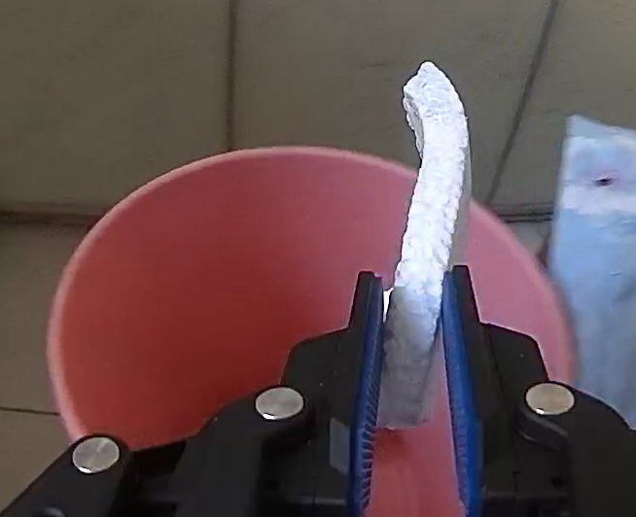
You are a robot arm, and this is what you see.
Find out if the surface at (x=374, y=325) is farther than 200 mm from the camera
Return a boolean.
false
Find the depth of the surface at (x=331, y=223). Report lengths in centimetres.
35.0 cm
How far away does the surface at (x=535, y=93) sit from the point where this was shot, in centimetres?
77.0 cm
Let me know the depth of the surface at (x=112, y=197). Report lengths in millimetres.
845 mm
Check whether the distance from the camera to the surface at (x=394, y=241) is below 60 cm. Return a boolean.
true
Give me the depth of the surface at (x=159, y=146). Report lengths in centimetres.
78.3 cm
